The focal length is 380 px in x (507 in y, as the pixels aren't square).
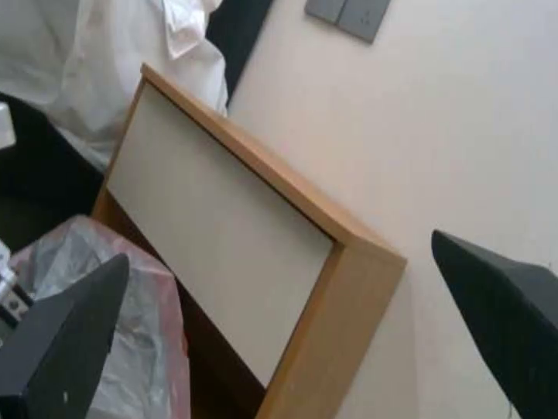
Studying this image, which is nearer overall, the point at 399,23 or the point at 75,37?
the point at 75,37

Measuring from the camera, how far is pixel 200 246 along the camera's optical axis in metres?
0.494

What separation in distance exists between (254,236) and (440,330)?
0.375 meters

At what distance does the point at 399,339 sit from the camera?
2.221 feet

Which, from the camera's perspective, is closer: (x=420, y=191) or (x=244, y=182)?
(x=244, y=182)

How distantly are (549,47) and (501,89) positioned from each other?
74mm

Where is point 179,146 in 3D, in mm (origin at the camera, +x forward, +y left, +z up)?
(529, 143, 67)

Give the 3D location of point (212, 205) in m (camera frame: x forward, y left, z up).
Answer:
(0.489, 0.088, 0.004)

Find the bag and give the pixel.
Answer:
[121,369]

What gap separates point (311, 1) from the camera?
0.840 m

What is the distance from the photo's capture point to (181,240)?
51.2cm

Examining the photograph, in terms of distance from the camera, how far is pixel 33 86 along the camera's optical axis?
1.533 ft

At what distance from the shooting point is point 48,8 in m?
0.435

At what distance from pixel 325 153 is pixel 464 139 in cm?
25.7

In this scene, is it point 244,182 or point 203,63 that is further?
point 203,63

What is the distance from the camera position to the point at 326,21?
32.33 inches

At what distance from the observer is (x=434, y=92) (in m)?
0.689

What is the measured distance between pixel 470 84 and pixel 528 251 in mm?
223
